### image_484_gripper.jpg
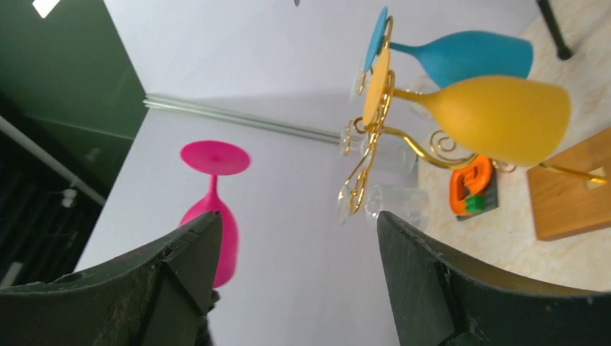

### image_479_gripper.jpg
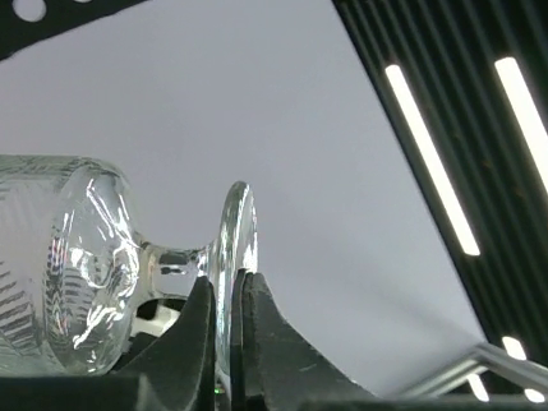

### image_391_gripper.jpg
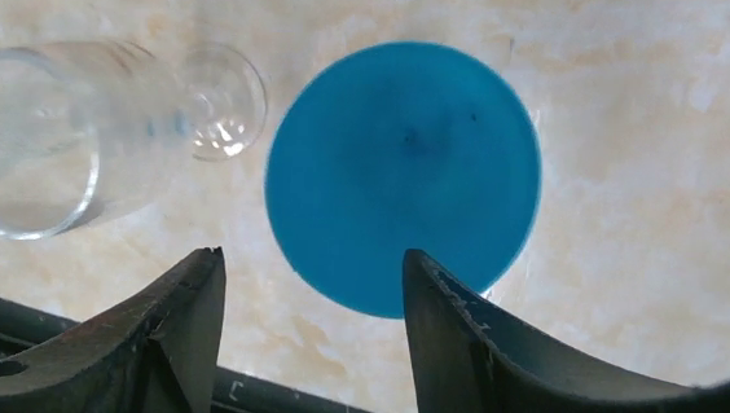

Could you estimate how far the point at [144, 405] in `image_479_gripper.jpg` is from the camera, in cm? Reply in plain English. Roughly 3.3 cm.
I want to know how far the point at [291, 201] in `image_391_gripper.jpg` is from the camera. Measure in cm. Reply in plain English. 17.4 cm from the camera.
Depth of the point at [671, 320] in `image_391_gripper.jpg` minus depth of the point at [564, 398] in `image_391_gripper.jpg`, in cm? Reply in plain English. Around 29.1 cm, I think.
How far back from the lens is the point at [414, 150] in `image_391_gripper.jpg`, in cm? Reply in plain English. The point at [414, 150] in `image_391_gripper.jpg` sits about 17.0 cm away.
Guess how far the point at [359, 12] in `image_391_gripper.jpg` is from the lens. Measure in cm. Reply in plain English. The point at [359, 12] in `image_391_gripper.jpg` sits about 31.2 cm away.
